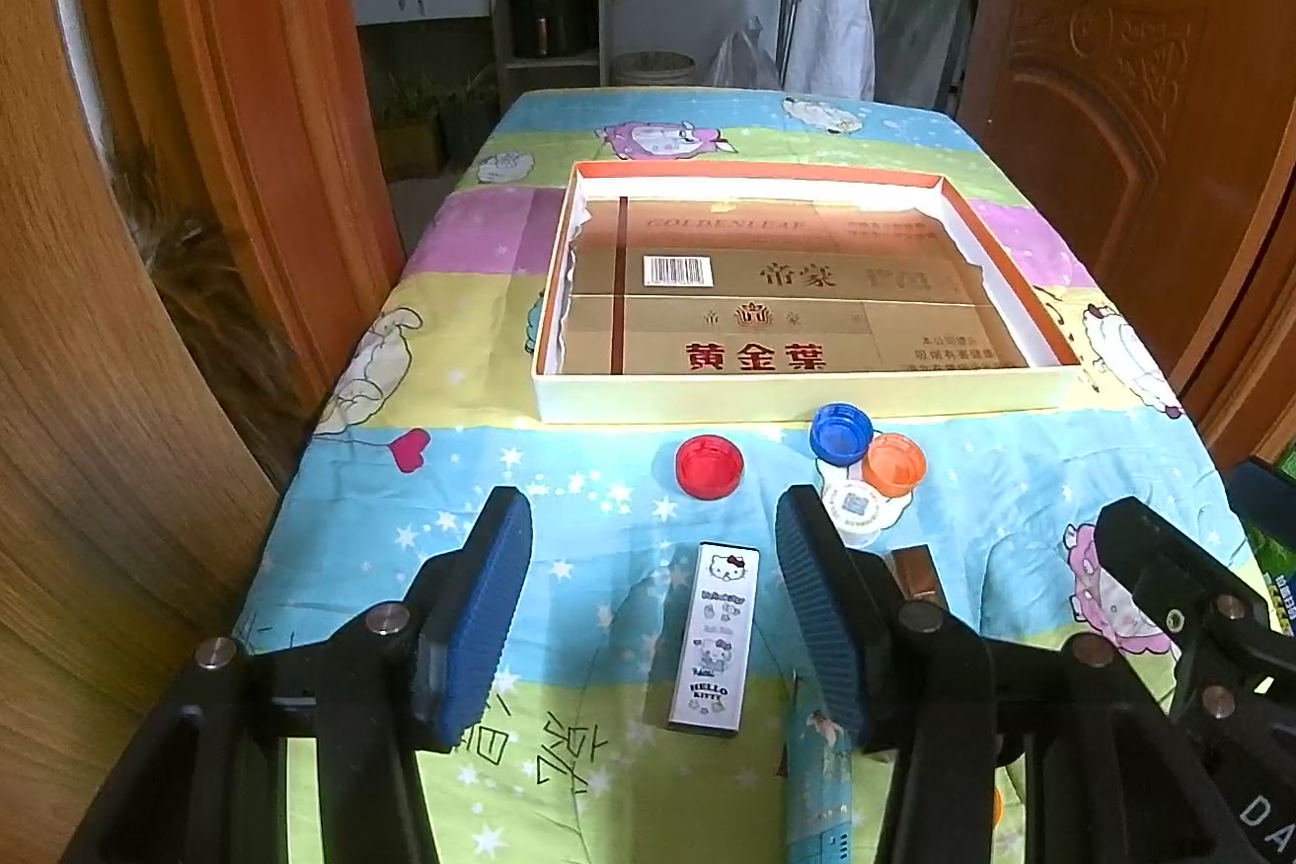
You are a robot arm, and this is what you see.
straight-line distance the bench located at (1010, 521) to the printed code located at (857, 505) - 8.4 centimeters
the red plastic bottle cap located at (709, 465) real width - 3.1 centimeters
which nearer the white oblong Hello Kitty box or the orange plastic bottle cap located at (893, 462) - The white oblong Hello Kitty box
